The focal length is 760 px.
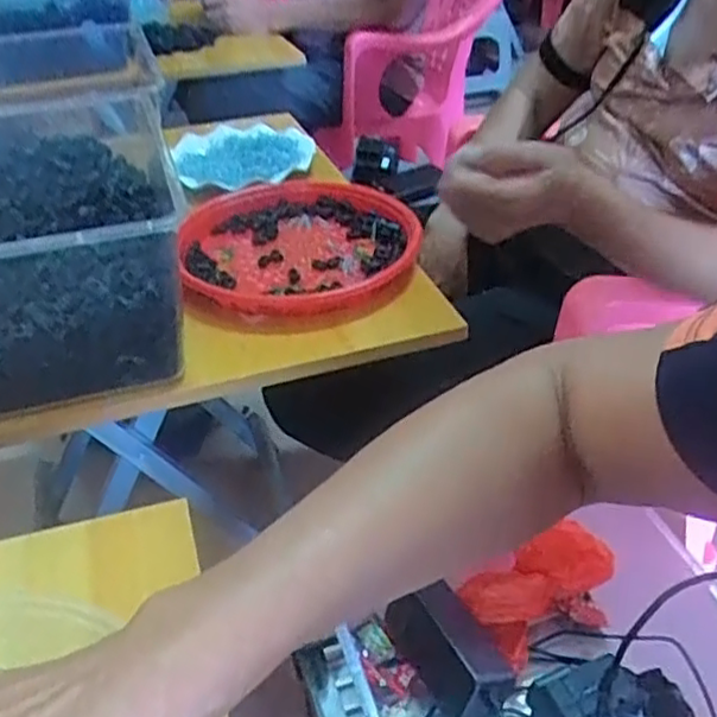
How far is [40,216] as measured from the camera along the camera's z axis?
29.28 inches

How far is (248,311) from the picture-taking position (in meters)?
0.669

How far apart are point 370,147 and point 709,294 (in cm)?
82.5

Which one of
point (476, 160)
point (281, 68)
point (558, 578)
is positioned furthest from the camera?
point (281, 68)

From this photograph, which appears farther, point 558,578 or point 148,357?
point 558,578

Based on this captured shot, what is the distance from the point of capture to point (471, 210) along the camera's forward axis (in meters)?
0.559

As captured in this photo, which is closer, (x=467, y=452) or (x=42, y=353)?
(x=467, y=452)

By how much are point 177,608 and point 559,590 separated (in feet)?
1.731

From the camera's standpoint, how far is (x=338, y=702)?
26.24 inches

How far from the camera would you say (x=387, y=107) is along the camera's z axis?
75.15 inches

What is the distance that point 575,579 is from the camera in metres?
0.709

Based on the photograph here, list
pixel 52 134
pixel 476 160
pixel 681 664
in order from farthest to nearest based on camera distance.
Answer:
pixel 52 134
pixel 681 664
pixel 476 160

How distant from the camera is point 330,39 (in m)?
1.651

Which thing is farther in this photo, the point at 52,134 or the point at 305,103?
the point at 305,103

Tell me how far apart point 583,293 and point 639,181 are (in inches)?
7.04

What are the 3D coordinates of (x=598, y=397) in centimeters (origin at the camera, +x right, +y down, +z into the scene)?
(10.6, 1.7, 33.4)

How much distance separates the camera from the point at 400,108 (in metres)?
1.893

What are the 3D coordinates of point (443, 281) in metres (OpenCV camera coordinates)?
(0.104, -0.094, 0.929)

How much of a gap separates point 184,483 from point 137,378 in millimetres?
290

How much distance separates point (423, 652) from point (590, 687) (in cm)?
13.2

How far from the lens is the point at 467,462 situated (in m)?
0.341

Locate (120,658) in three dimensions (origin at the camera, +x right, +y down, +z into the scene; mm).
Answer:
(-82, 103, 260)

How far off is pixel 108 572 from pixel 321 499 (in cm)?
17.6
